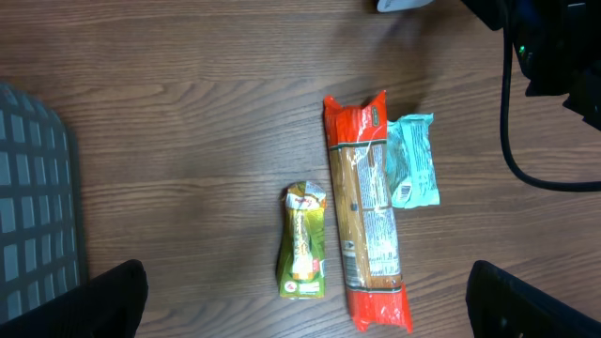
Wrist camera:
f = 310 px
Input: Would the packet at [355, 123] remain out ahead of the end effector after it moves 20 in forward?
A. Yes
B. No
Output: B.
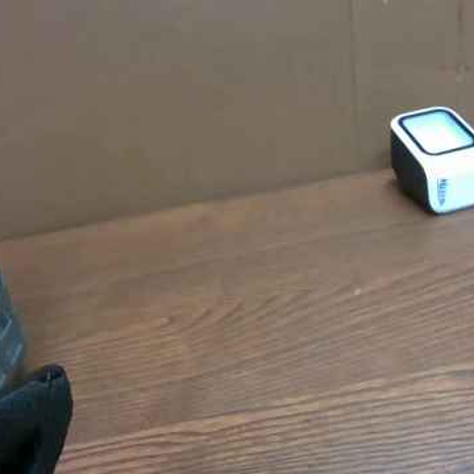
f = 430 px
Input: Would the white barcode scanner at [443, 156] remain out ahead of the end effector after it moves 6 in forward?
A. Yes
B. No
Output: A.
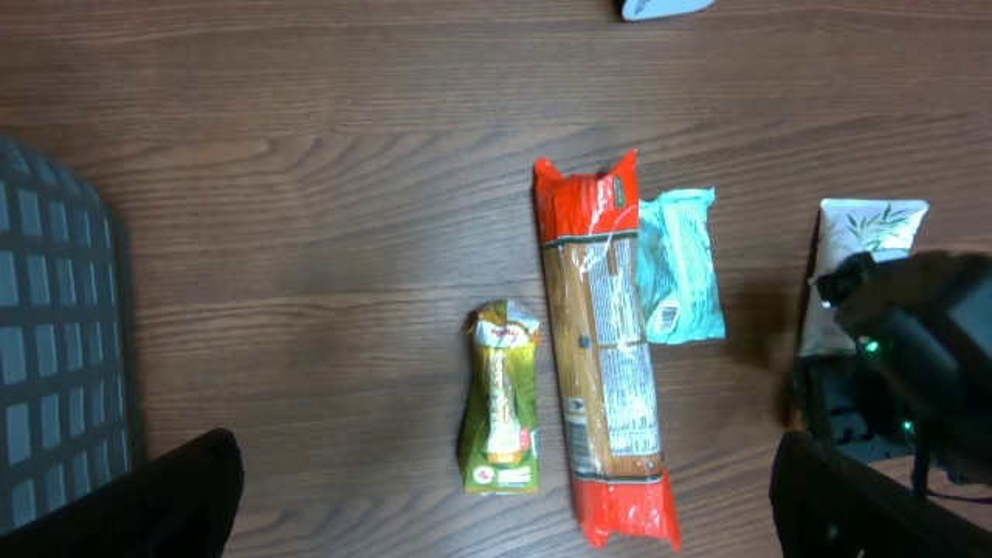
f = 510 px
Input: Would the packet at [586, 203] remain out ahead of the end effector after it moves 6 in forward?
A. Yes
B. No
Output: A.
